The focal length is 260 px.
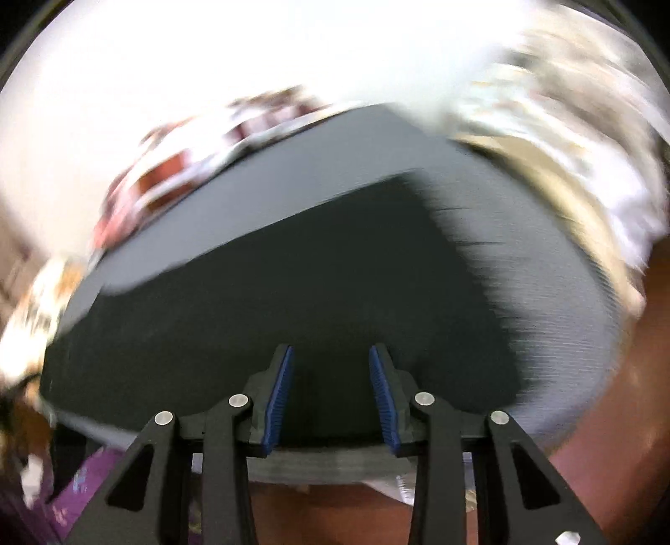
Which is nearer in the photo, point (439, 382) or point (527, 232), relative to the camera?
point (439, 382)

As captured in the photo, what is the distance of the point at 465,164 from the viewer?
201mm

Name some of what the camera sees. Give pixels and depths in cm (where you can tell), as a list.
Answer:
- dark pants (293, 294): 17.7 cm
- mat (565, 294)

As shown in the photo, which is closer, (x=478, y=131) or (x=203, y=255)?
(x=203, y=255)

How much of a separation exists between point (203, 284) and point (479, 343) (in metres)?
0.23

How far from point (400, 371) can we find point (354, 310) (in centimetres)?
6.1

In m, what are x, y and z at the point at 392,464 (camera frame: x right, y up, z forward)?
(0.026, -0.080, 0.092)

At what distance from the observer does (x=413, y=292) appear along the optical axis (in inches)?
5.64

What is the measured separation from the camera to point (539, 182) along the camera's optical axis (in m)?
0.21

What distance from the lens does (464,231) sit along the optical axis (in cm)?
15.6

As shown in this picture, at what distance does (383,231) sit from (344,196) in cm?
6.8

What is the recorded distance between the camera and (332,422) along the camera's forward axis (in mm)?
114

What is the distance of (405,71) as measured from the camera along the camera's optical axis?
1.542 ft

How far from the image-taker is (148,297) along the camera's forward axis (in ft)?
0.85

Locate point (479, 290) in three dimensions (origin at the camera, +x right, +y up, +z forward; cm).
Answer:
(8.1, -0.3, 12.8)

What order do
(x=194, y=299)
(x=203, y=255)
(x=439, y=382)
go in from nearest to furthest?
(x=439, y=382)
(x=194, y=299)
(x=203, y=255)

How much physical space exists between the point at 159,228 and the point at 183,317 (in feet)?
1.15

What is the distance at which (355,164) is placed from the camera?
0.867ft
